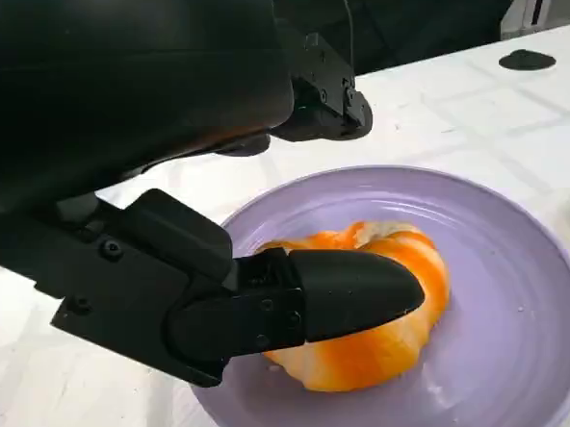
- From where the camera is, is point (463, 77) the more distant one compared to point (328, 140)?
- Yes.
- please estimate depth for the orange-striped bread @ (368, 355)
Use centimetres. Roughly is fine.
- 15 cm.
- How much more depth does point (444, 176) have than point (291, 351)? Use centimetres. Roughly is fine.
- 8 cm.
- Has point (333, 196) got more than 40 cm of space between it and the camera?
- No.
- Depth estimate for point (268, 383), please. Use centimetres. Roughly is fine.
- 18 cm.
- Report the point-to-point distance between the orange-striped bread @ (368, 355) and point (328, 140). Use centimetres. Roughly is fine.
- 26 cm.
